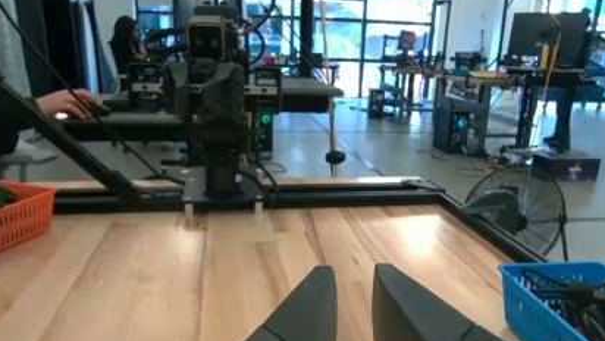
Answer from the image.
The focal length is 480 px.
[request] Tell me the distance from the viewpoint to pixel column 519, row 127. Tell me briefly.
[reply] That's 489.2 centimetres.
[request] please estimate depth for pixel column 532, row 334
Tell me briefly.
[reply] 40.1 centimetres.
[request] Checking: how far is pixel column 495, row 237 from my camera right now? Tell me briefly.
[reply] Close to 64.1 centimetres.
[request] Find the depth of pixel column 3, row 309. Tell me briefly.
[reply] 45.6 centimetres from the camera.
